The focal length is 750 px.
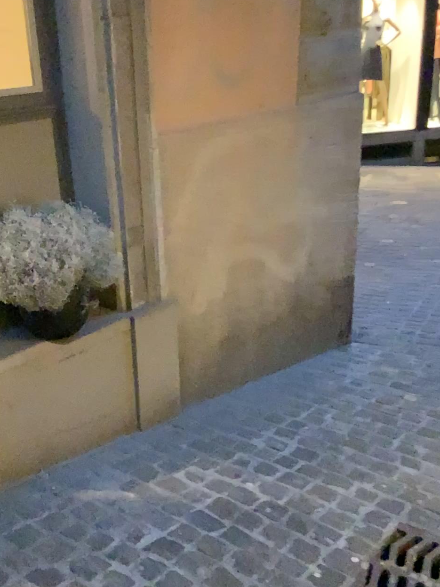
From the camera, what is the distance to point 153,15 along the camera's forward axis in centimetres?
267

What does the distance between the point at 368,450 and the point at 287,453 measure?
347 mm

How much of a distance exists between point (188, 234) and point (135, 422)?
79 centimetres

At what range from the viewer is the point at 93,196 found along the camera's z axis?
2.81 m

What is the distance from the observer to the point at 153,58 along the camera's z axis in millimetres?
2713

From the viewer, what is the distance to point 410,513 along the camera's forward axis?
2.59 meters

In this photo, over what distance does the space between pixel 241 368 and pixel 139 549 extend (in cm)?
141

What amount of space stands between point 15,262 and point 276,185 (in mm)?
1456

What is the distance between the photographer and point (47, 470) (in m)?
2.63

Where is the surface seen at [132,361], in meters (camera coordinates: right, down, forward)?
(-0.34, 0.27, 2.91)

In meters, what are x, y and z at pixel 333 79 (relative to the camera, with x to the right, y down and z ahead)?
(0.54, -1.02, 3.64)

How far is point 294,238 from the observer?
367 centimetres

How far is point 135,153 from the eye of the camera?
2724 mm

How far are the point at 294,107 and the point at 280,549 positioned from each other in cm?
200

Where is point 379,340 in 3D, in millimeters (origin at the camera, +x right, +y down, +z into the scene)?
(935, 278, 4388)

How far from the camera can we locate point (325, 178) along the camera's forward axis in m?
3.78

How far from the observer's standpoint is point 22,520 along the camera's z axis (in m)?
2.33
